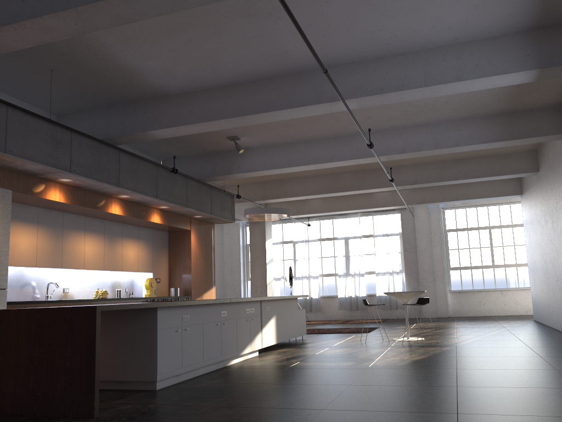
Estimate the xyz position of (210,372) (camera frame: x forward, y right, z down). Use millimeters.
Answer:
(6520, -1222, 2018)

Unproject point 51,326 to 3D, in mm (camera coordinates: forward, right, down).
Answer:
(4469, -2301, 959)

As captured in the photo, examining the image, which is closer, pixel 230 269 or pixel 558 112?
pixel 558 112

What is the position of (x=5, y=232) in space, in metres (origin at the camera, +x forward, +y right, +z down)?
(6.02, -3.67, 0.14)

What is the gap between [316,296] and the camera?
1764cm

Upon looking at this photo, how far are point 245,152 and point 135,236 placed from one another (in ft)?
8.98

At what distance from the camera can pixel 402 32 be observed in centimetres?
571

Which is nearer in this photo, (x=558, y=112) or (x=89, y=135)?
(x=89, y=135)

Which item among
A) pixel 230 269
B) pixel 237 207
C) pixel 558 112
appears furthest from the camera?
pixel 230 269

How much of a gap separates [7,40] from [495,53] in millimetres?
5275

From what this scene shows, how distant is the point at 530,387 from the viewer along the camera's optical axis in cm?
469

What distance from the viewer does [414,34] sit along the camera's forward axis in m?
5.77

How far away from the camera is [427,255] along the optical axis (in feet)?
54.9

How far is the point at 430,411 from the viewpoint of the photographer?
12.9 feet

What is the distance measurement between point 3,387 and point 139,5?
12.1ft

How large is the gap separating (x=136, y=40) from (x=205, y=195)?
15.6ft

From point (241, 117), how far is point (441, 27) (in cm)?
285

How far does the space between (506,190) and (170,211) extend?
9381 millimetres

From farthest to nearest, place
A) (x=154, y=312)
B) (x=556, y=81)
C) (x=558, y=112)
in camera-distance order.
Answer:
(x=558, y=112) → (x=556, y=81) → (x=154, y=312)

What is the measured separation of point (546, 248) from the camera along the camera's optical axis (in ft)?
35.4

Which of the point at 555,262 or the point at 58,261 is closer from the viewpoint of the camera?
the point at 58,261

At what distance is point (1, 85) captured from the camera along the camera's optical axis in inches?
261

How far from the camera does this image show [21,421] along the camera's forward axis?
13.8 ft
